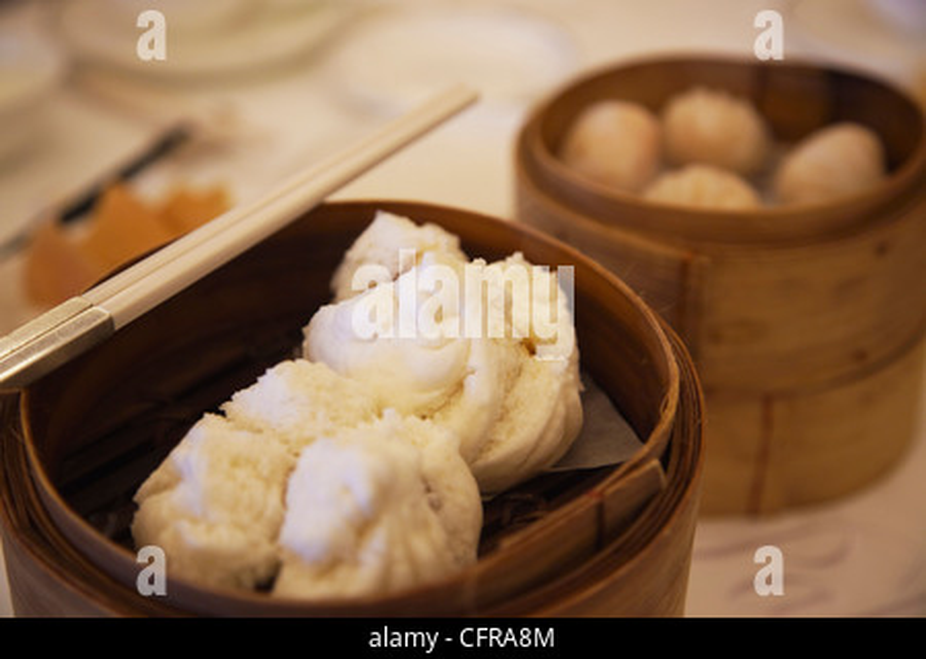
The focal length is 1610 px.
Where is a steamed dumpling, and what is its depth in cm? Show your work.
Pixel: (468, 363)
Endpoints: (322, 307), (581, 408)
Span in pixels = √((581 − 322)² + (408 − 307)²) = 278 px
Real span ≈ 7.3 cm
Distance from the camera = focal length × real span / span in pixels = 1610 × 7.3 / 278 = 42.3 cm
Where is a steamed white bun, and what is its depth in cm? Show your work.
Pixel: (377, 511)
Endpoints: (274, 585), (466, 468)
Span in pixels = √((466 − 274)² + (585 − 468)²) = 225 px
Real span ≈ 5.3 cm
Distance from the camera = focal length × real span / span in pixels = 1610 × 5.3 / 225 = 37.9 cm
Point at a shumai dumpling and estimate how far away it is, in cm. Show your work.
Pixel: (704, 188)
Endpoints: (647, 188), (758, 194)
Span in pixels = √((758 − 647)² + (194 − 188)²) = 111 px
Real span ≈ 3.9 cm
Distance from the camera = focal length × real span / span in pixels = 1610 × 3.9 / 111 = 56.6 cm
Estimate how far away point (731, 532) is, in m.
0.563
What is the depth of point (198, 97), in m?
0.785
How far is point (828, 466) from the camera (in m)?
0.567
